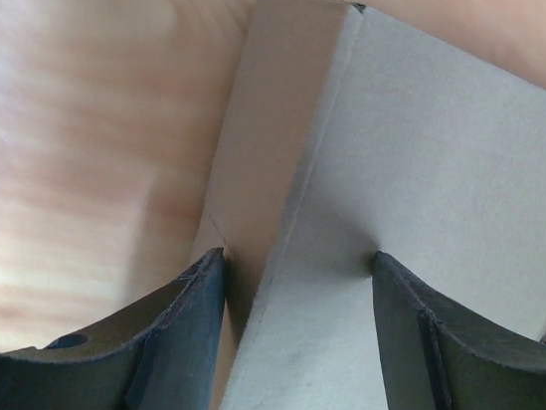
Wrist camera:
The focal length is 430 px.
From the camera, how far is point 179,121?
I'd estimate 16.7cm.
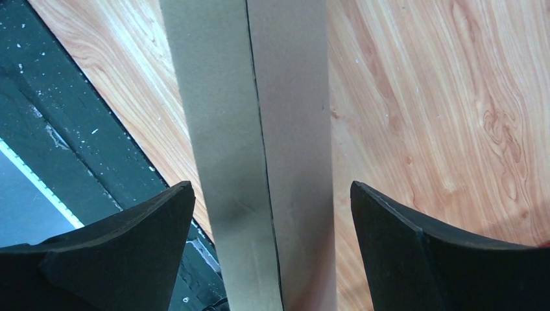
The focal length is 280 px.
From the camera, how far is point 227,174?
I'd estimate 12.1cm.
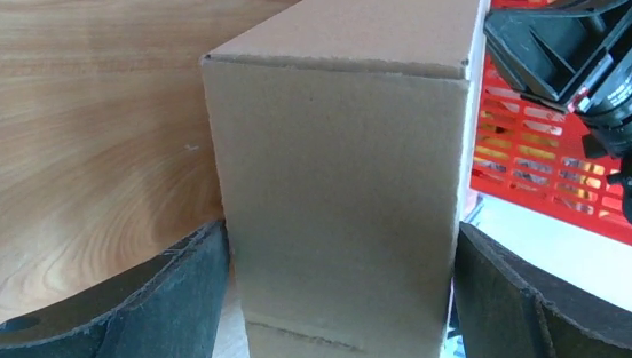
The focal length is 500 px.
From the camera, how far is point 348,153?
I'd estimate 11.4cm.
